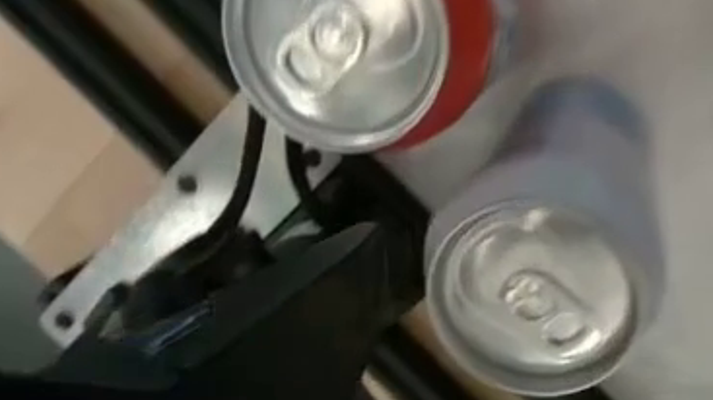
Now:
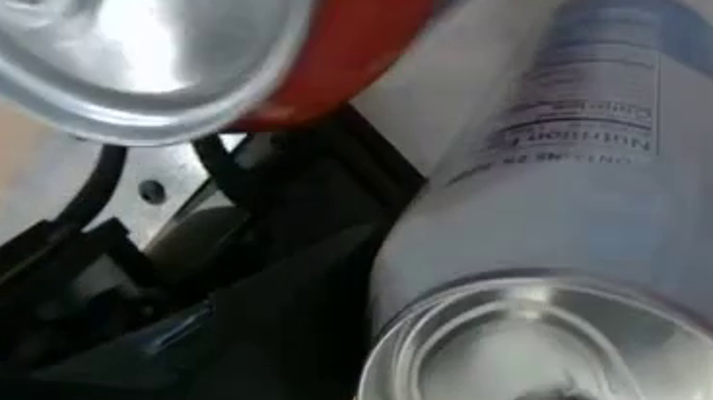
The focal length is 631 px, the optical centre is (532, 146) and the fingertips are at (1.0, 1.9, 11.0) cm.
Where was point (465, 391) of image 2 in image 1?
[486, 271]
